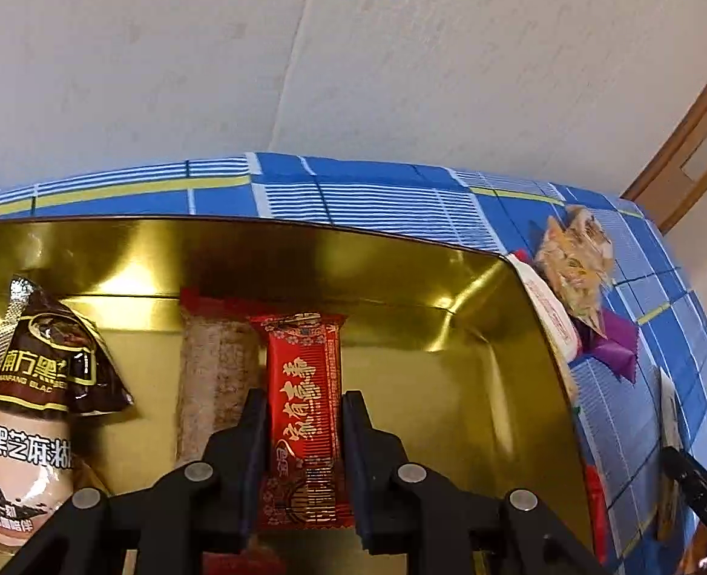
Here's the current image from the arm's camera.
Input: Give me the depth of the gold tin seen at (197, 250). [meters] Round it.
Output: 0.13
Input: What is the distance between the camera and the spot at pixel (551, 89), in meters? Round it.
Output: 0.31
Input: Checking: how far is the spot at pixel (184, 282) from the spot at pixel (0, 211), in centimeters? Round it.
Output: 13
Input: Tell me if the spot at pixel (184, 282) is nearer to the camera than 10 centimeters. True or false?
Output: false
